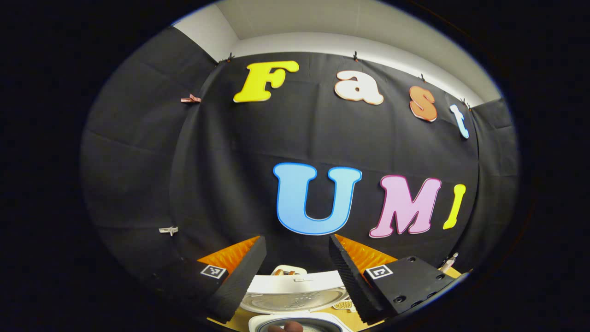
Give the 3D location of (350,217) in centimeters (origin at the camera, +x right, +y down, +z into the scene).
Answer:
(20.5, 20.9, 50.5)

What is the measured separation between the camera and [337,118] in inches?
21.54

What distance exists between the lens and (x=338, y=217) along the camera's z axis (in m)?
0.509

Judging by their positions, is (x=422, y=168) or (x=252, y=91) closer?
(x=422, y=168)

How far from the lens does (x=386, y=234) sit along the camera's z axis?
0.459m

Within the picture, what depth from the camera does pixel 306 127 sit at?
0.554 meters

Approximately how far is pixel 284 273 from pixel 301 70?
0.994 metres

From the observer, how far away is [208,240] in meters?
0.532

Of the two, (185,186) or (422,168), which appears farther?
(185,186)

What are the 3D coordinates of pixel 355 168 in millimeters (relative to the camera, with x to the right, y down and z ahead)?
(226, -1, 526)

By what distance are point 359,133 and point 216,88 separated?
764 mm

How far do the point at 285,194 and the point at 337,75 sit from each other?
0.664 m

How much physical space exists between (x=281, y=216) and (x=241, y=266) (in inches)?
18.58

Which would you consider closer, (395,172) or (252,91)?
(395,172)

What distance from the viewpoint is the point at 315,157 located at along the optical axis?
54.3 cm

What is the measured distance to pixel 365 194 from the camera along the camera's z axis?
19.89 inches

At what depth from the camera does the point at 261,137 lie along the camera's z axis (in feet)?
1.849

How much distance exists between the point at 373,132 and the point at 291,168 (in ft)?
1.225

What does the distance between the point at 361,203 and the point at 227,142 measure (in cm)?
60.7

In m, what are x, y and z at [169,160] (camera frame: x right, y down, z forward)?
(-0.587, -0.042, 0.499)

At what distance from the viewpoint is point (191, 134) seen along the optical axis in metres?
0.571
